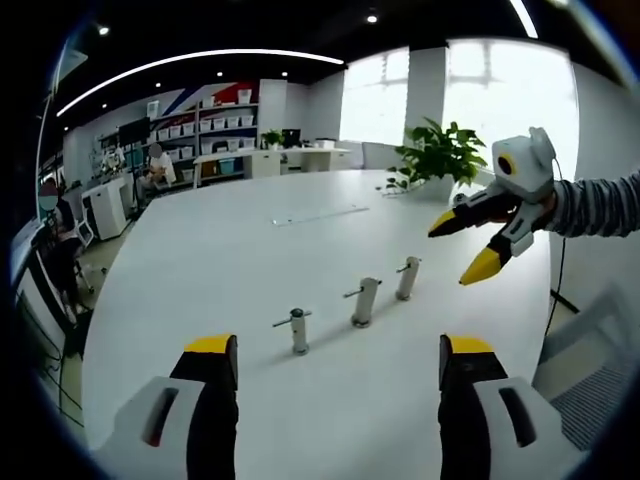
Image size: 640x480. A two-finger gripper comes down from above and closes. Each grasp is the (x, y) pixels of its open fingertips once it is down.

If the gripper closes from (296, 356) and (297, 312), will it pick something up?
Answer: Yes

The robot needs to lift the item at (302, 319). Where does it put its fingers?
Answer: [[258, 333], [331, 332]]

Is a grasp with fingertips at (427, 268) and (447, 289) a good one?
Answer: No

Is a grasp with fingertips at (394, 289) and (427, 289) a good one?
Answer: No

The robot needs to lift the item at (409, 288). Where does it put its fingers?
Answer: [[398, 266], [416, 288]]

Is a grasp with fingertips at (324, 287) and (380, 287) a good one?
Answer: No

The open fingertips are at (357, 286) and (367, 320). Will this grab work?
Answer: Yes

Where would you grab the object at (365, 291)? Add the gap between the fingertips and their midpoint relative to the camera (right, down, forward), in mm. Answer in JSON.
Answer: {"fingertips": [[332, 300], [384, 303]], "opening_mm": 63, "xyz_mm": [29, 67, 242]}

